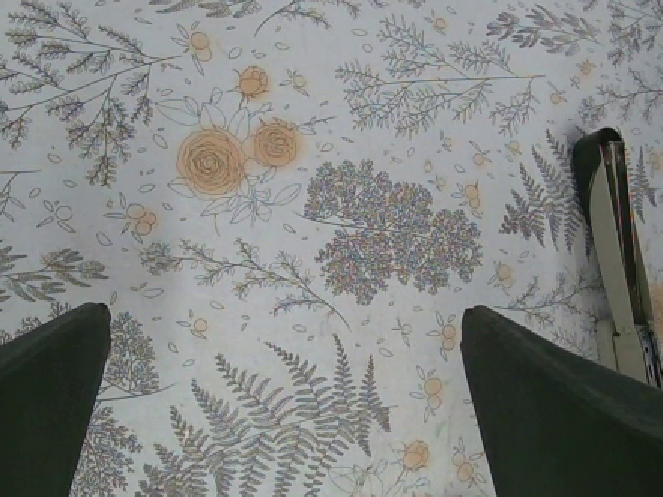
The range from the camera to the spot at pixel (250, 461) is thirty-three centimetres.
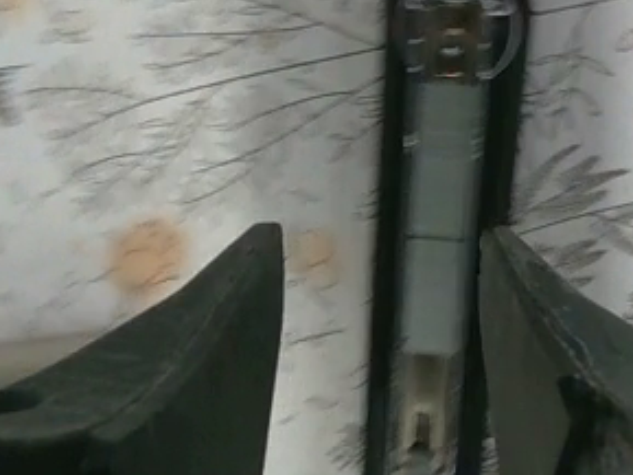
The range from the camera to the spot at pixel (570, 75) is twenty-one centimetres.
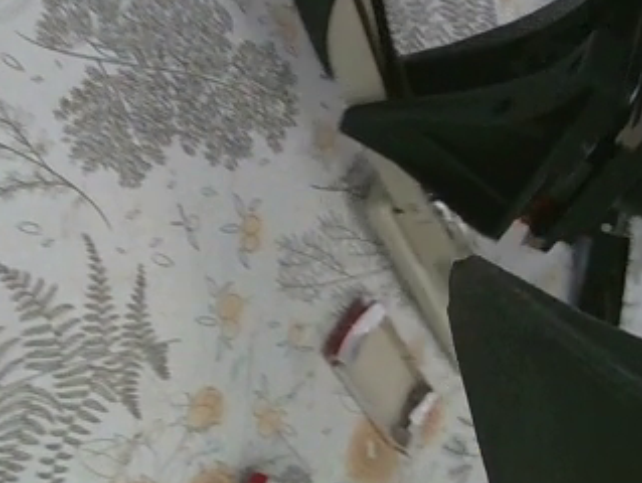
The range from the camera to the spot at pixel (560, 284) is fifty-four centimetres.
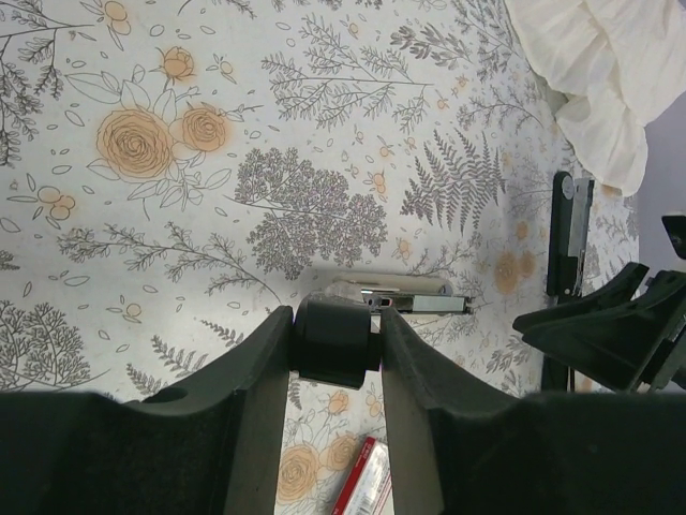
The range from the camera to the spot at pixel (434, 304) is thirty-two centimetres.
